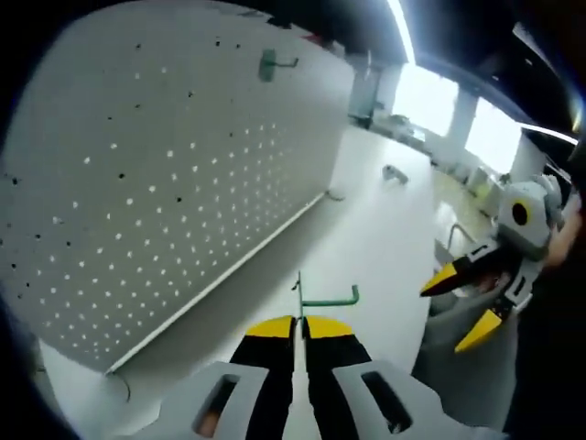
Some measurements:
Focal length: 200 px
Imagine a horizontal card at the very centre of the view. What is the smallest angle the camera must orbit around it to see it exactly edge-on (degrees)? 39 degrees.
